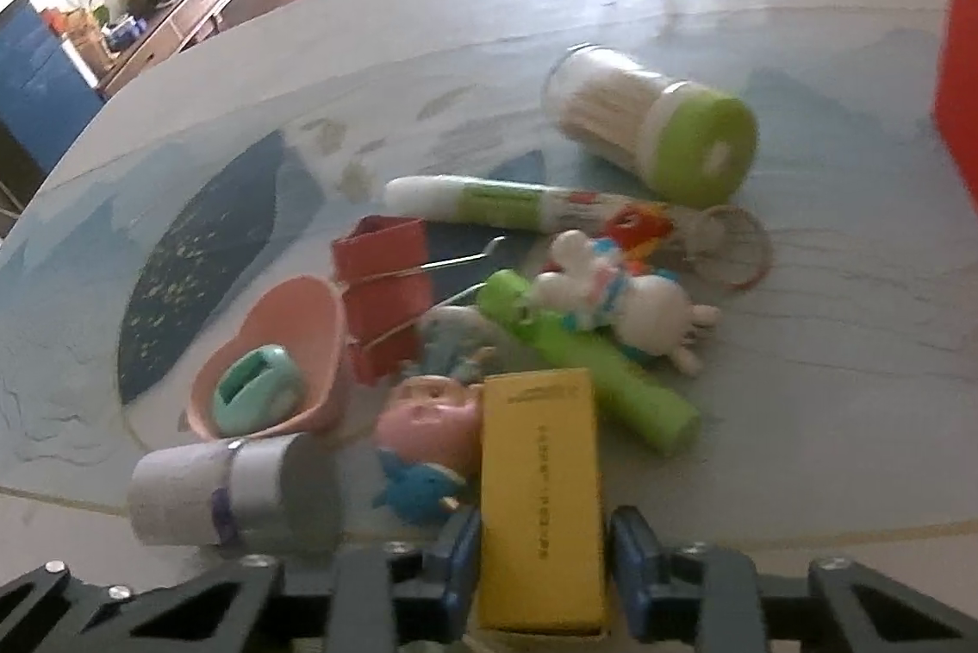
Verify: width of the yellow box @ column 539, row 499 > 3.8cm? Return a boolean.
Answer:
false
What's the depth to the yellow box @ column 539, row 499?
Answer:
13.2cm or so.
